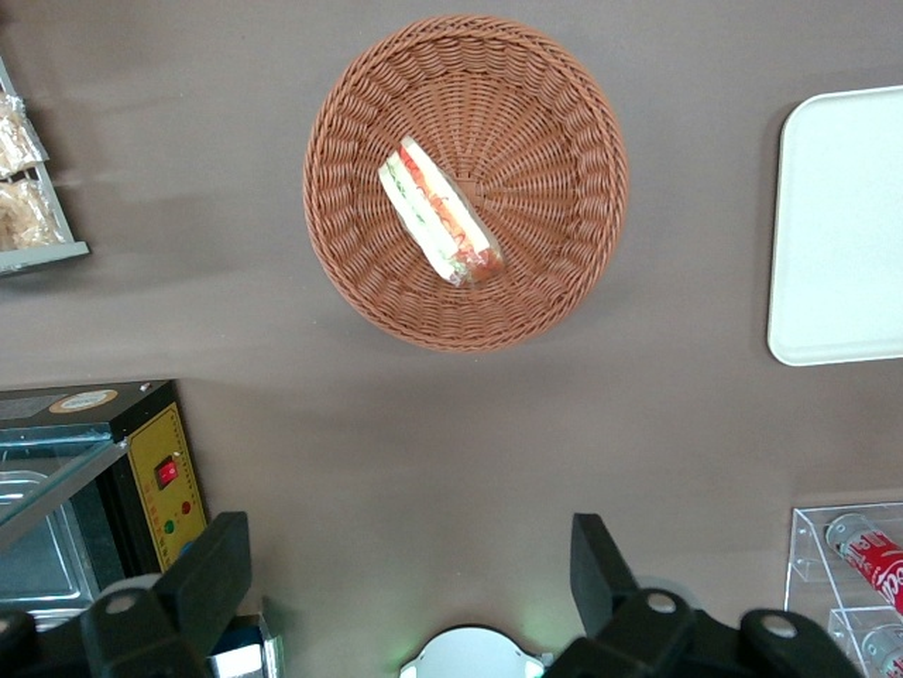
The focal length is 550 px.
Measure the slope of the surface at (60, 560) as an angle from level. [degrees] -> 8
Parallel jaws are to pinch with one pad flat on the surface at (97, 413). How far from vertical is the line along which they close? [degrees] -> 89
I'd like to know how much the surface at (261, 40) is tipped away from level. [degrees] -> 0
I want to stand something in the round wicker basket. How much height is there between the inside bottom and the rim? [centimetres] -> 4.6
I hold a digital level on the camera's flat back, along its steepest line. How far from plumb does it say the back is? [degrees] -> 74
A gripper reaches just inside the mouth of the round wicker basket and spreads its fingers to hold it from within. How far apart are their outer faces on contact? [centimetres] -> 27.3
